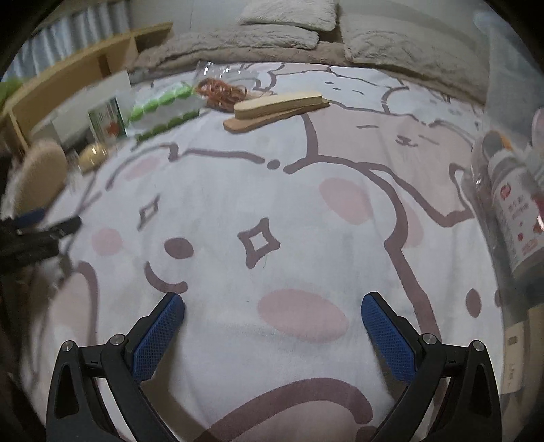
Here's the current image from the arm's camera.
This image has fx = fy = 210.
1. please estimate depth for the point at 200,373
8.2 centimeters, roughly.
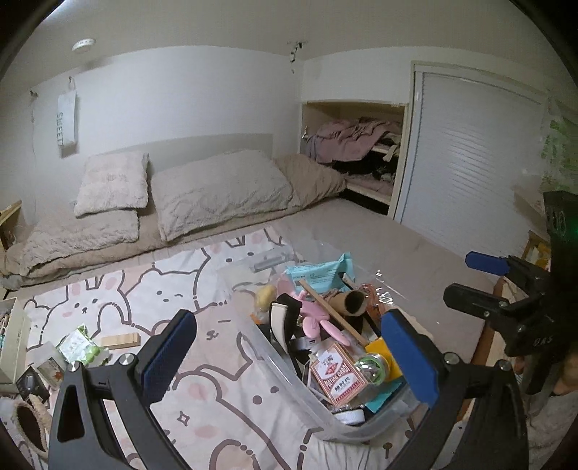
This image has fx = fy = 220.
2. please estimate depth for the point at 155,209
93.2 centimeters, roughly.
